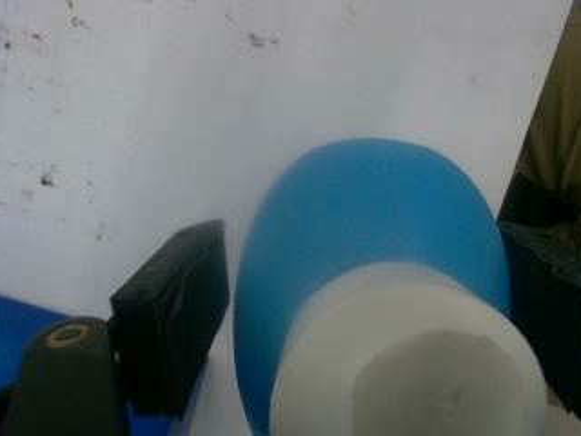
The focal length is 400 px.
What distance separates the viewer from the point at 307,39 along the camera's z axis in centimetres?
21.9

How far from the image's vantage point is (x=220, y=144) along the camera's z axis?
0.228 m

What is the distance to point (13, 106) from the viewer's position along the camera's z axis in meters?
0.232

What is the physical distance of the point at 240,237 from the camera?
0.234m

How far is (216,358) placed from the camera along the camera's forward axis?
24.2 cm

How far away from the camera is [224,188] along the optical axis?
23.1 centimetres

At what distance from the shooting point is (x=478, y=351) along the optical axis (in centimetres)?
5.4

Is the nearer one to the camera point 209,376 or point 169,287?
point 169,287

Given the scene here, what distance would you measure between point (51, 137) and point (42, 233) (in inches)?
2.21

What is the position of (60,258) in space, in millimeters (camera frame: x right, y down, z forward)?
(-135, 24, 241)

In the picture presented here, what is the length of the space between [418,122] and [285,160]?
79 mm

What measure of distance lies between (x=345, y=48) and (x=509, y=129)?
0.105 m

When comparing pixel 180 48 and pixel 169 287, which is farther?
pixel 180 48

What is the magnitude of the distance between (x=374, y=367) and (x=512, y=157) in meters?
0.212

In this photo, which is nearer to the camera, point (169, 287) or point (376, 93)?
point (169, 287)

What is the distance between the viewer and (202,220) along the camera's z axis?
234mm

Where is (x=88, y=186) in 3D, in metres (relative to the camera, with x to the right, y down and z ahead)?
(-0.116, -0.018, 0.235)
